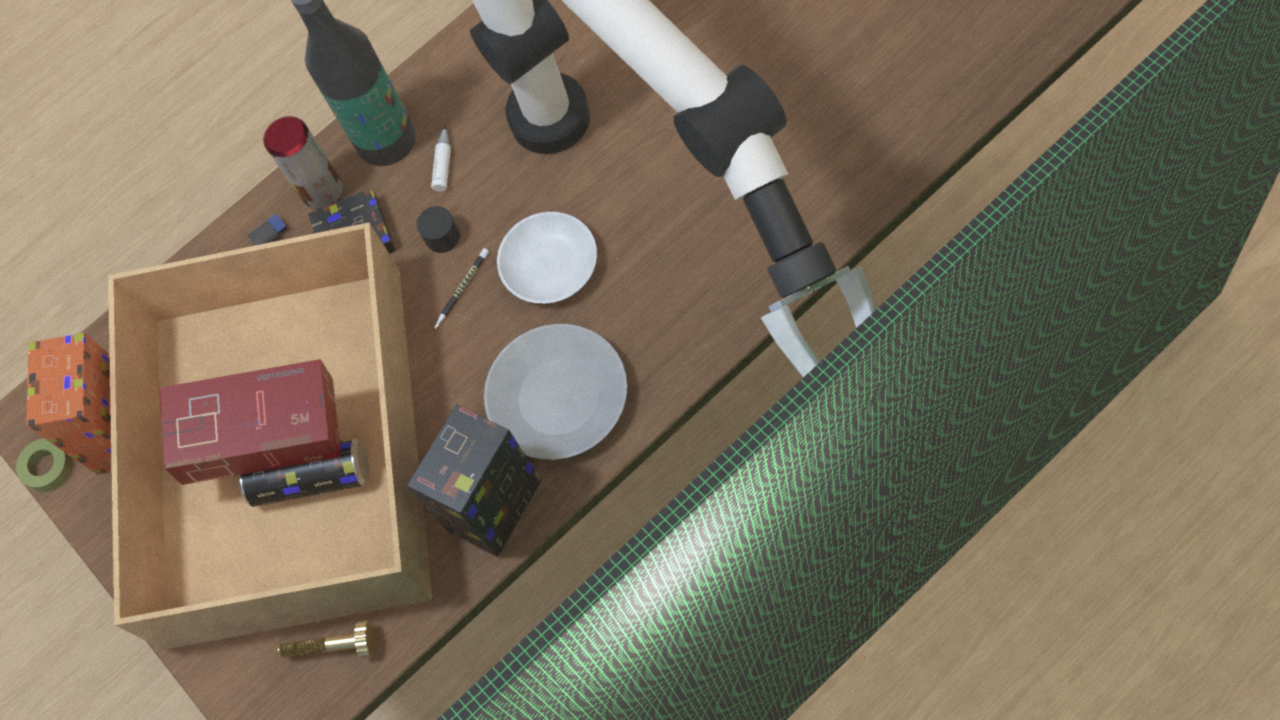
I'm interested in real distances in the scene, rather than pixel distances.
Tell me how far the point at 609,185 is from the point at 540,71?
0.551 ft

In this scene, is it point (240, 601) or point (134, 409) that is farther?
point (134, 409)

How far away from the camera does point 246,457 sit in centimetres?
165.8

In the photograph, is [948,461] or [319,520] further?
[948,461]

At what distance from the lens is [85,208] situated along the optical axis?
287.3 cm

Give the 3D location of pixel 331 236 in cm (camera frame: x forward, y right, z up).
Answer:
(173.8, -34.0, 13.6)

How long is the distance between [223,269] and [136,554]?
0.330m

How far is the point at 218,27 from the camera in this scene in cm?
298.6

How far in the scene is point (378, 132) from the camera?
1.833m

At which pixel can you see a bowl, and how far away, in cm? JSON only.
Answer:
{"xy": [546, 257], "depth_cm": 181.9}

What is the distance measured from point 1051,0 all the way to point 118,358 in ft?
3.757

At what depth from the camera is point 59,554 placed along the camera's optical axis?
8.594 ft

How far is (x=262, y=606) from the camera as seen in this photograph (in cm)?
161.5

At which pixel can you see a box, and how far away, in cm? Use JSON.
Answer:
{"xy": [475, 480], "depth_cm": 155.3}

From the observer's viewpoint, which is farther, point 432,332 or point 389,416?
point 432,332

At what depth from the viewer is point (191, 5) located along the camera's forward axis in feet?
9.891

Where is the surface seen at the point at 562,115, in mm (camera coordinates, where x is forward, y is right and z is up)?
(1848, -91, 287)

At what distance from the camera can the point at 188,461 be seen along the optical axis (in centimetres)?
164.9

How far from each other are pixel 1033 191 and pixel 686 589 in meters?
0.476
